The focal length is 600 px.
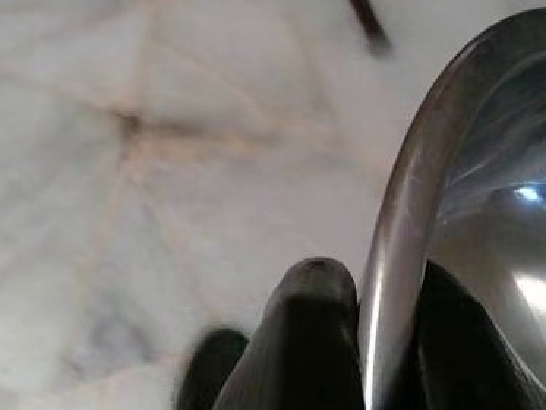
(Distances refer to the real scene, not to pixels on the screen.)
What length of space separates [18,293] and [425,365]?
25.38 inches

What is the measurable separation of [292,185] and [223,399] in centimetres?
62.3

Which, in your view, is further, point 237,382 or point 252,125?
point 252,125

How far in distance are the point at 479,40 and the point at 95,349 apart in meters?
0.610

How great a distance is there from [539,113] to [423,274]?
0.076 meters

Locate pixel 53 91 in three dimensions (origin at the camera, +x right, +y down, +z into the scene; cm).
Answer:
(-23.7, -12.2, 67.6)

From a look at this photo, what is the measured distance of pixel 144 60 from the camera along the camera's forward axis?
0.691 meters

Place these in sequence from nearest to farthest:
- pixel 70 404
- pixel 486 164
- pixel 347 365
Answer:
pixel 347 365, pixel 486 164, pixel 70 404

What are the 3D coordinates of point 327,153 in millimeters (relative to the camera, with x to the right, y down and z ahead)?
(64, -59, 699)

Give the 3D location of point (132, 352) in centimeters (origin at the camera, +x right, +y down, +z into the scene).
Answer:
(-14.8, 15.7, 63.7)

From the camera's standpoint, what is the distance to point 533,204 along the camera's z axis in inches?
6.06

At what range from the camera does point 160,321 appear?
0.645m

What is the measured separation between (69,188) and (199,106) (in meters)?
0.167

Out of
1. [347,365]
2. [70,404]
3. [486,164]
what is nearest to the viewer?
[347,365]

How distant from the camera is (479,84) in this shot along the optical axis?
0.287ft

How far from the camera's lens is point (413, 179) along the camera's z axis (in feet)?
0.254

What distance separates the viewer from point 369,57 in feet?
2.446

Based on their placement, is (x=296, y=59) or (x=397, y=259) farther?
(x=296, y=59)

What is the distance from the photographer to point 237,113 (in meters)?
0.693

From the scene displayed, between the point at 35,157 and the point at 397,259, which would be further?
the point at 35,157

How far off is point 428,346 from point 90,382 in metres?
0.624

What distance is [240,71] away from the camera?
27.64 inches

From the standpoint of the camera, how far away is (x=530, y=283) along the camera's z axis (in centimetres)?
15.5
